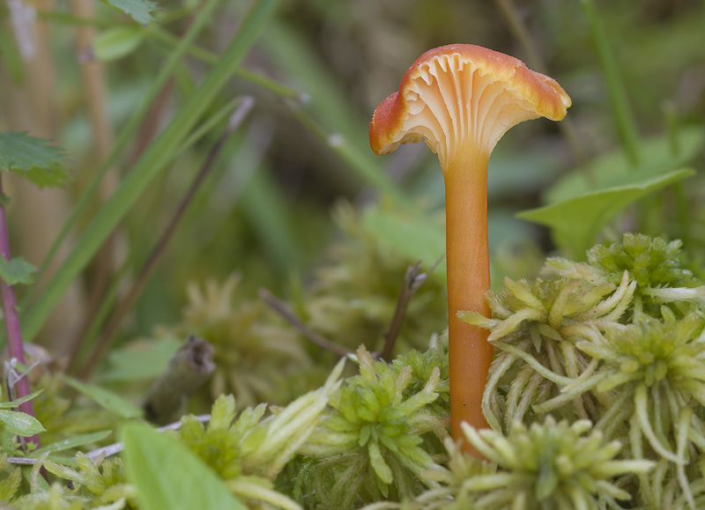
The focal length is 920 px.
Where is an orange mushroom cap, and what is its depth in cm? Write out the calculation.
Location: (463, 100)
Edges: (371, 121), (558, 85)
Size in the image = √((558 − 371)² + (121 − 85)²) = 190 px
Physical size ≈ 1.8 cm
Distance from the camera = focal length × physical size / size in the image = 920 × 1.8 / 190 = 8.7 cm
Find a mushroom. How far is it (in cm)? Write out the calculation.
Location: (464, 146)
Edges: (464, 44), (468, 449)
Size in the image = √((468 − 464)² + (449 − 44)²) = 405 px
Physical size ≈ 4.0 cm
Distance from the camera = focal length × physical size / size in the image = 920 × 4.0 / 405 = 9.1 cm
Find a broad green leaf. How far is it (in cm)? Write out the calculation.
Location: (595, 210)
Edges: (521, 218), (693, 170)
Size in the image = √((693 − 521)² + (218 − 170)²) = 179 px
Physical size ≈ 2.4 cm
Distance from the camera = focal length × physical size / size in the image = 920 × 2.4 / 179 = 12.3 cm
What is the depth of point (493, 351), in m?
0.09
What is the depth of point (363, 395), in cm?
8.9
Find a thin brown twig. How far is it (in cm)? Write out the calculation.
Location: (164, 241)
Edges: (82, 376), (248, 96)
Size in the image = √((248 − 82)² + (376 − 96)²) = 326 px
Physical size ≈ 4.4 cm
Distance from the camera = focal length × physical size / size in the image = 920 × 4.4 / 326 = 12.4 cm
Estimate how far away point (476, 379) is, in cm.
9.0
